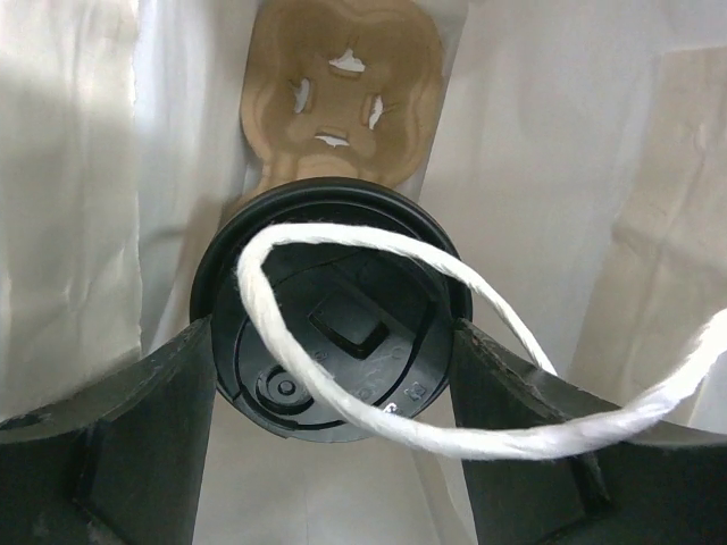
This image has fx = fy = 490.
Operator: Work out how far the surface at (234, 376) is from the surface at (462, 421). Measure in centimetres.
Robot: 6.6cm.
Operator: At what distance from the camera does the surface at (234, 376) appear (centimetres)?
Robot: 14.4cm.
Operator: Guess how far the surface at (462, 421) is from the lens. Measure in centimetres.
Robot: 12.4cm.
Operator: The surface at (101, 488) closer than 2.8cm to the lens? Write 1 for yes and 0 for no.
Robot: 0
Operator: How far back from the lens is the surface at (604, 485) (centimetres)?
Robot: 6.1cm.
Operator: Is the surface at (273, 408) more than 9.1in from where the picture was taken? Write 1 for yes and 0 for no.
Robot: 0
